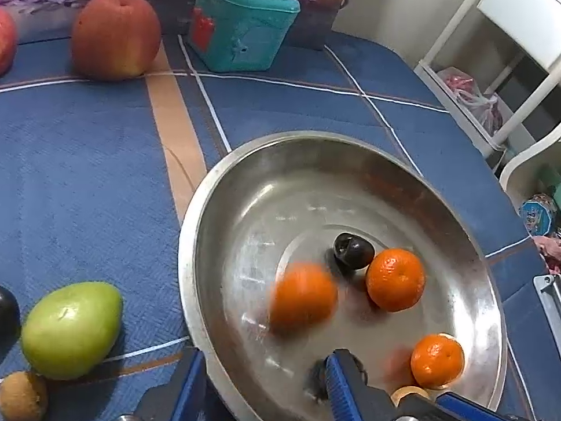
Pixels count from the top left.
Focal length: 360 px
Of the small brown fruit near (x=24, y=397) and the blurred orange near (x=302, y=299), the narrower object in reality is the small brown fruit.
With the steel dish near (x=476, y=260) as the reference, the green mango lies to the left in the picture.
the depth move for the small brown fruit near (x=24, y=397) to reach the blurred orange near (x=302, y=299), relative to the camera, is farther
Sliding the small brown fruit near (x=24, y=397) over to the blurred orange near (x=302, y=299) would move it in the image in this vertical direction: up.
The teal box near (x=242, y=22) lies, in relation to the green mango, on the right side of it in the image.
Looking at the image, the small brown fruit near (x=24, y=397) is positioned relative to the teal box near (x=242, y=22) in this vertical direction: down.
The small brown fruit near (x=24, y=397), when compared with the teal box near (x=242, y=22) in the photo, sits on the left.
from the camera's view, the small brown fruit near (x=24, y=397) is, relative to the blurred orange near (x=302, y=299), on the left.
